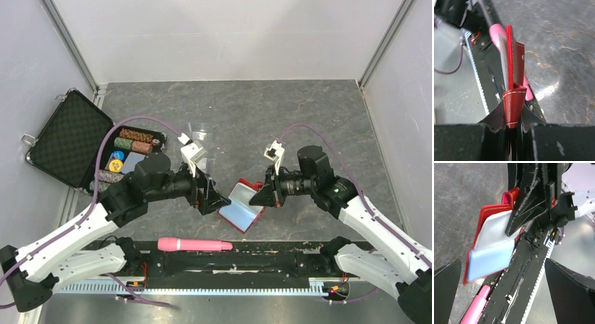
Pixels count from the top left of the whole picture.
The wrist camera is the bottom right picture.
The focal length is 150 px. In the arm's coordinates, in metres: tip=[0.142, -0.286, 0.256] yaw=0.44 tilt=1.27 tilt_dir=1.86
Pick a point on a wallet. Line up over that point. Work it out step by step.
Wallet: at (493, 252)
Spot straight below the gripper: (476, 275)
Error right in the image ≈ 0.019 m
Error up in the image ≈ 0.036 m
Image right, in the arm's axes = (cos(yaw), sin(yaw)) = (cos(0.44), sin(0.44)) = (0.905, 0.426)
Image up, in the arm's axes = (-sin(yaw), cos(yaw)) = (-0.426, 0.905)
Move = error right × image right + error up × image up = 0.019 × (0.905, 0.426) + 0.036 × (-0.426, 0.905) = (0.002, 0.041) m
New position = tip + move = (0.142, -0.286) + (0.002, 0.041) = (0.144, -0.245) m
Distance to move = √(0.002² + 0.041²) = 0.041 m
Lined up before moving (within 0.02 m)? 0.041 ≥ 0.02, so no
